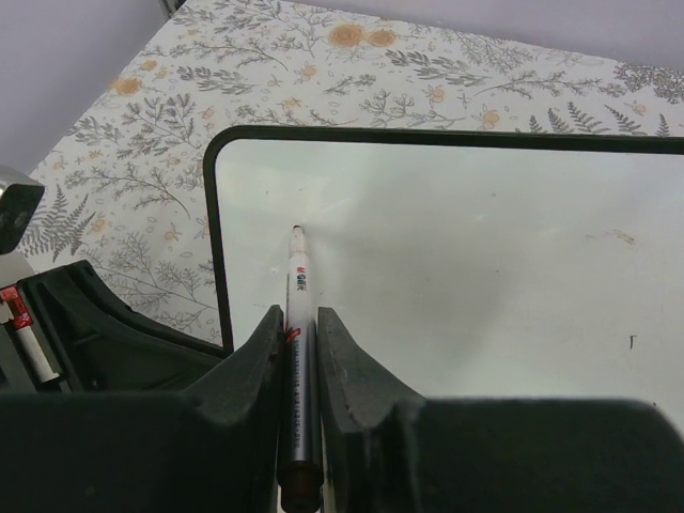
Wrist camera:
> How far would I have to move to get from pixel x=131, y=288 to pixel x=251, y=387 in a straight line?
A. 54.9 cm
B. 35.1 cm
B
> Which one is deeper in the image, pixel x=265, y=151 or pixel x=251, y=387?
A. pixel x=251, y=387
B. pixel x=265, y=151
B
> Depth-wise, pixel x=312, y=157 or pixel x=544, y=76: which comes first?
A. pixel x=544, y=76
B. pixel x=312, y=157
B
